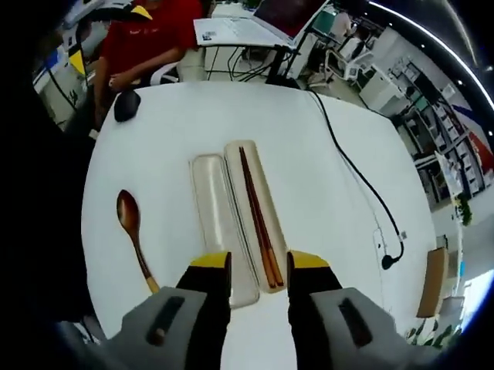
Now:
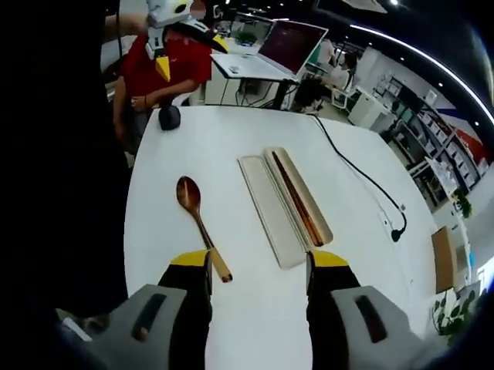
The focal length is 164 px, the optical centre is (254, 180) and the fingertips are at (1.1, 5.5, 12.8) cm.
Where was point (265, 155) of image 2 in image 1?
[227, 154]
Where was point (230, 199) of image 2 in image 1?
[172, 219]
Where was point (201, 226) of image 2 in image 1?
[138, 253]
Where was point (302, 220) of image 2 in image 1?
[261, 251]
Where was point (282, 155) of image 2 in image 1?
[251, 153]
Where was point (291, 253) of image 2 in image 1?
[239, 291]
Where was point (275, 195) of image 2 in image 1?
[230, 214]
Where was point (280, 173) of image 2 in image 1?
[242, 183]
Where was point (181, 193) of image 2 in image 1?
[120, 211]
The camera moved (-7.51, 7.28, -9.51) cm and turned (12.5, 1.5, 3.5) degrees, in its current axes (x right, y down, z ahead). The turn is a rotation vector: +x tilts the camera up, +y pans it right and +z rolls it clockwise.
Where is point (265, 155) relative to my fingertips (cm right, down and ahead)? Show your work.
Match in image 1: (227, 154)
Lens distortion: small
Without the rotation = (227, 154) rotated by (-12.5, -1.5, -3.5) degrees = (222, 192)
Shift in x = 222 - 265 = -43 px
Pixels from centre = 222 - 254 = -32 px
Depth = (focal length × move right - pixels from centre × move ahead) / shift = (164 × (-7.51) - (-32) × (-9.51)) / (-43) = (-1231.64 - 304.32) / (-43) = -1535.96 / (-43) = 35.7 cm
Right of the camera ≈ 2.5 cm
Down from the camera ≈ -5.7 cm
Offset = (right, down, depth) - fingertips = (2.5, -5.7, 35.7) - (1.1, 5.5, 12.8) = (1.4, -11.2, 22.9) cm
Between the fingers? no
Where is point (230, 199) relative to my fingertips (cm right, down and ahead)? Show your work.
Match in image 1: (172, 219)
Lens distortion: too large to triangulate
Depth ≈ 28.3 cm
Right of the camera = (x - centre x) × depth / focal length = (230 - 254) × 28.3 / 164 = -4.1 cm
Down from the camera = (y - centre y) × depth / focal length = (199 - 180) × 28.3 / 164 = 3.3 cm
Offset = (right, down, depth) - fingertips = (-4.1, 3.3, 28.3) - (1.1, 5.5, 12.8) = (-5.2, -2.2, 15.5) cm
Between the fingers? no
